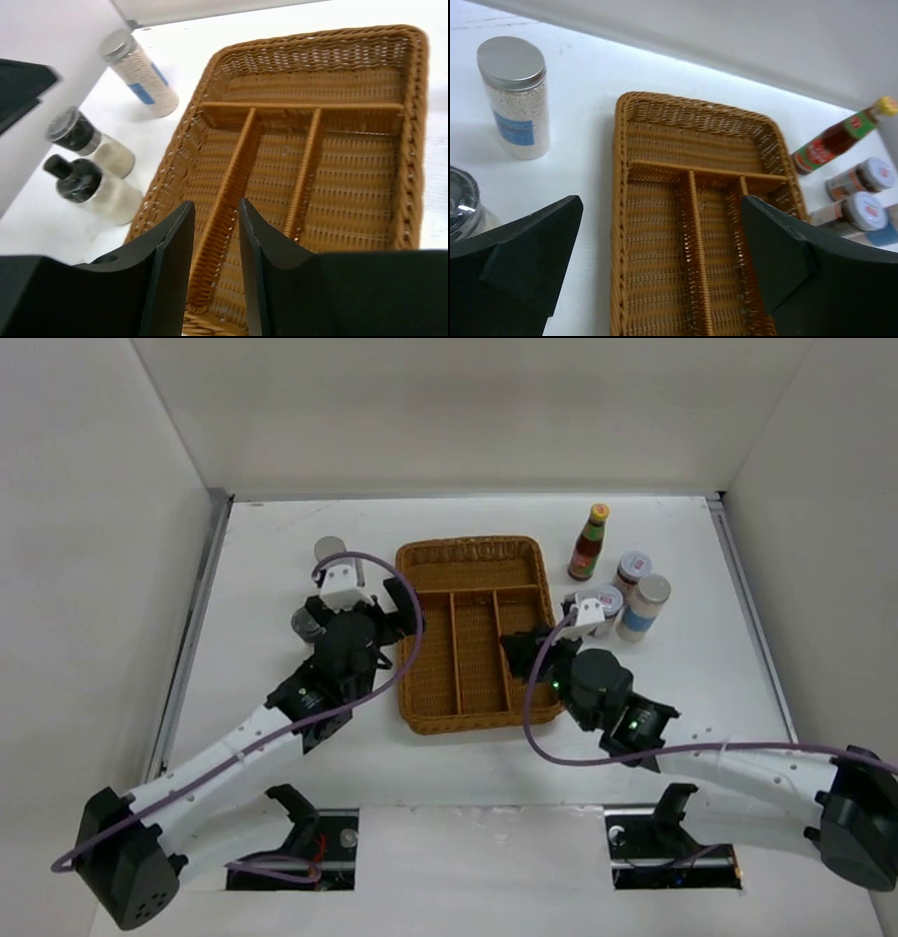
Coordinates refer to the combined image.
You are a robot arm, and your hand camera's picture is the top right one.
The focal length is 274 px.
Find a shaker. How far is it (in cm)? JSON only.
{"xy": [517, 97], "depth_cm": 26.7}
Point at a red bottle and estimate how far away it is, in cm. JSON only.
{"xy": [831, 140], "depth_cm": 46.5}
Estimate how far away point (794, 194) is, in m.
0.425
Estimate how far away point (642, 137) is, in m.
0.440
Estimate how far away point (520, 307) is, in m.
0.093
